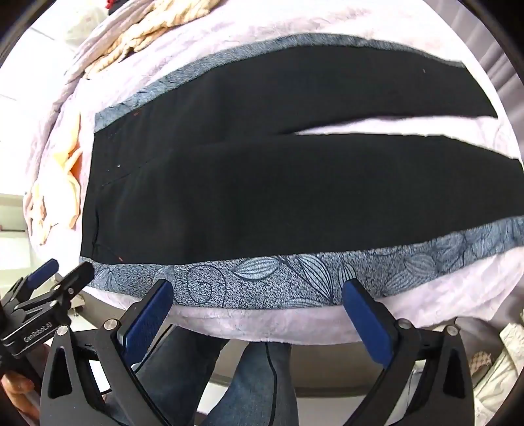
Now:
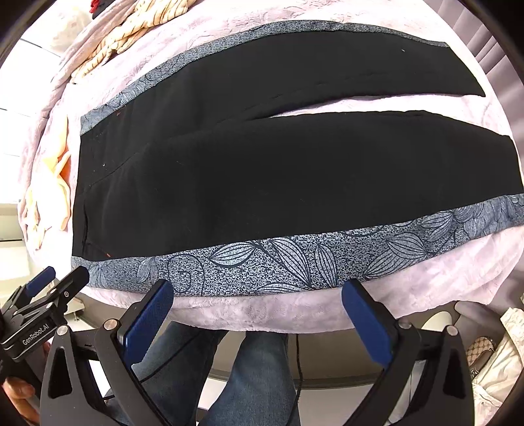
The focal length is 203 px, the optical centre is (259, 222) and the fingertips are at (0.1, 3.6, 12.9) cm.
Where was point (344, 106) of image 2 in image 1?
[370, 126]
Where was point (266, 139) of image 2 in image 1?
[296, 156]
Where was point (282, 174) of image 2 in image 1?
[310, 192]
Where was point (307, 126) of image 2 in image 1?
[338, 147]
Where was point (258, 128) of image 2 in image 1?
[290, 144]
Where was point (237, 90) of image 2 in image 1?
[265, 102]
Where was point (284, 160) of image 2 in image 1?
[313, 179]
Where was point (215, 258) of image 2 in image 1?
[238, 271]
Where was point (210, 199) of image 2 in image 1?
[235, 211]
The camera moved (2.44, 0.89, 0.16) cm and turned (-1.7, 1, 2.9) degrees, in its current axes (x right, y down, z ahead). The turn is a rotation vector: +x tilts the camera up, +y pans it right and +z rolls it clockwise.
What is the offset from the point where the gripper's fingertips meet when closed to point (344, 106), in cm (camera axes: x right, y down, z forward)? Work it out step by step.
Same point in image 1: (370, 126)
Lens distortion: too large to triangulate
Depth ≈ 20.8 cm
Right of the camera ≈ 10.7 cm
Down from the camera ≈ -14.7 cm
Offset = (right, down, depth) − fingertips = (10.7, -14.7, 20.8) − (0.1, 3.6, 12.9) = (10.6, -18.3, 7.9) cm
If I closed now, would that point be between the fingertips? no
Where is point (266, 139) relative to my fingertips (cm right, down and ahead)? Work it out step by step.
Same point in image 1: (296, 156)
Lens distortion: too large to triangulate
Depth ≈ 19.5 cm
Right of the camera ≈ 0.7 cm
Down from the camera ≈ -8.5 cm
Offset = (right, down, depth) − fingertips = (0.7, -8.5, 19.5) − (0.1, 3.6, 12.9) = (0.6, -12.1, 6.6) cm
If I closed now, would that point be between the fingertips? no
